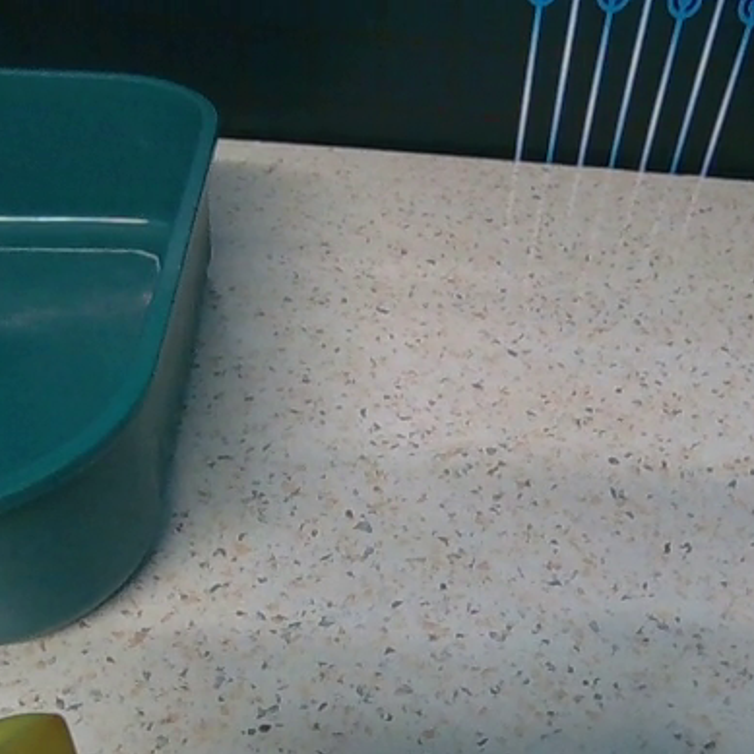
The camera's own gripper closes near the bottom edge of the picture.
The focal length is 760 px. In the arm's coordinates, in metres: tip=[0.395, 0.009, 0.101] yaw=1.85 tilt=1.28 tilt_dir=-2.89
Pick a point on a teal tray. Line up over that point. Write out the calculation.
Teal tray: pixel (14, 221)
Where the gripper would land: below the image
Offset right in the image ≈ -0.184 m
Offset up in the image ≈ 0.270 m
Image right, in the arm's axes = (cos(yaw), sin(yaw)) = (cos(1.85), sin(1.85)) = (-0.276, 0.961)
Image up, in the arm's axes = (-sin(yaw), cos(yaw)) = (-0.961, -0.276)
Move = offset right · image right + offset up · image up = -0.184 · (-0.276, 0.961) + 0.270 · (-0.961, -0.276) = (-0.209, -0.251) m
New position = tip + move = (0.395, 0.009) + (-0.209, -0.251) = (0.186, -0.242) m
Distance to move = √((-0.209)² + (-0.251)²) = 0.327 m
Already lined up (within 0.02 m)? 0.327 ≥ 0.02, so no
